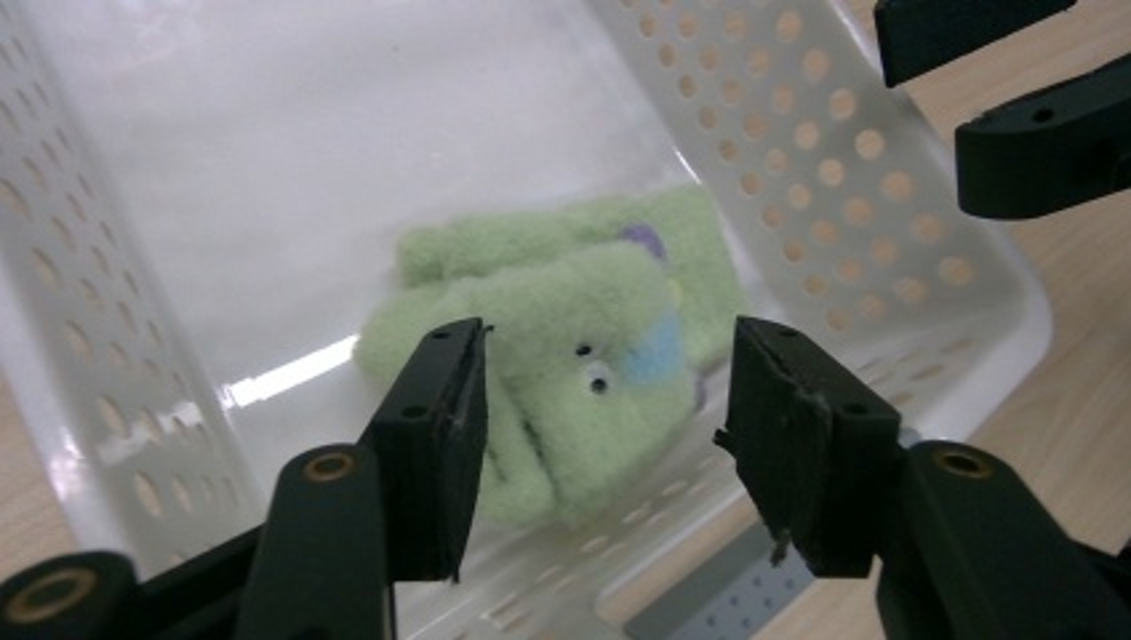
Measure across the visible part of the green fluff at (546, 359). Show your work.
Physical span ≈ 6.7 cm
Edge pixels: (474, 273), (640, 471)
Span in pixels = √((640 − 474)² + (471 − 273)²) = 258 px
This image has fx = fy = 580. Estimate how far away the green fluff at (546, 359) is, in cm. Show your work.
Depth = focal length × physical span / span in pixels = 580 × 6.7 / 258 = 15.1 cm
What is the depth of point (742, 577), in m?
0.107
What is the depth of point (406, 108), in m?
0.210
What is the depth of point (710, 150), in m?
0.228
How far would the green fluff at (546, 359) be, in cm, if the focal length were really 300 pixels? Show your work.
Depth = focal length × physical span / span in pixels = 300 × 6.7 / 258 = 7.8 cm
